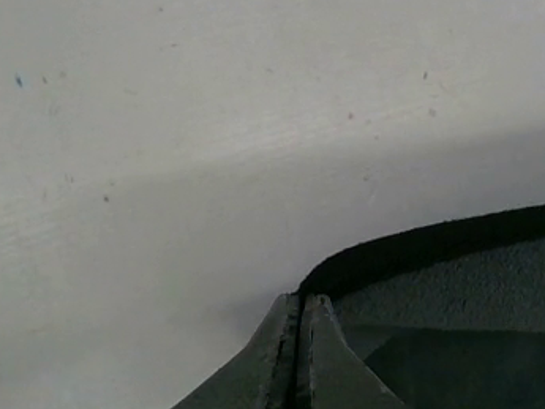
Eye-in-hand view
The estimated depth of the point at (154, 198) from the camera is 28 cm.
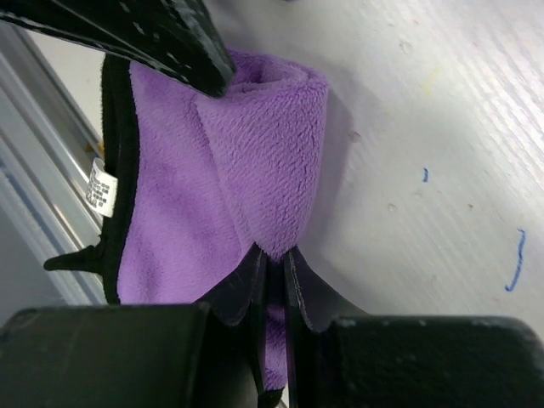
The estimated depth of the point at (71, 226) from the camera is 22 cm.
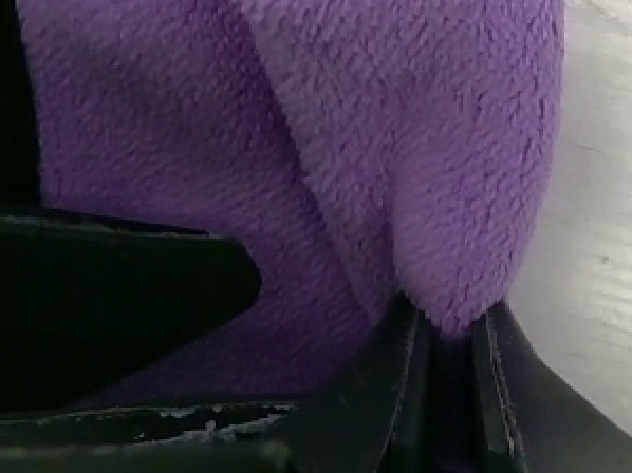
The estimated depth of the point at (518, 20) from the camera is 11 cm.
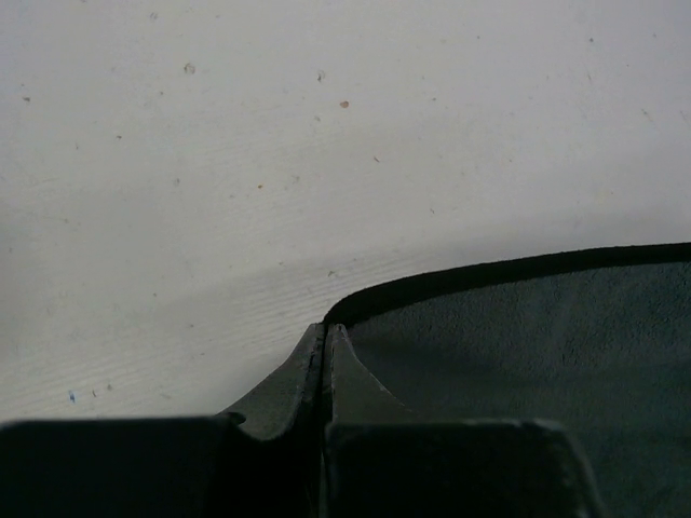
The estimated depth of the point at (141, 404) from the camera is 23 cm.
